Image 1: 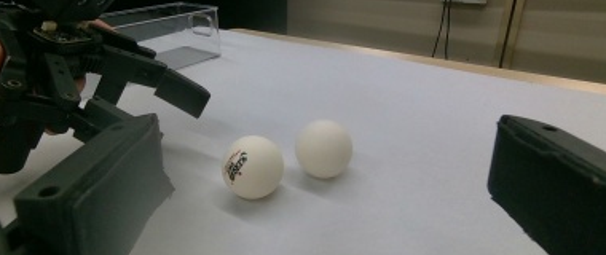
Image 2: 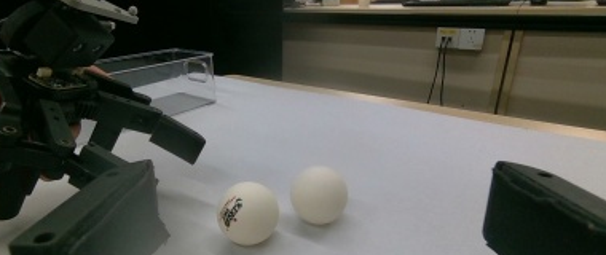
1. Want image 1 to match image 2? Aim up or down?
Up
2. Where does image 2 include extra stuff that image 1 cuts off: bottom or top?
Top
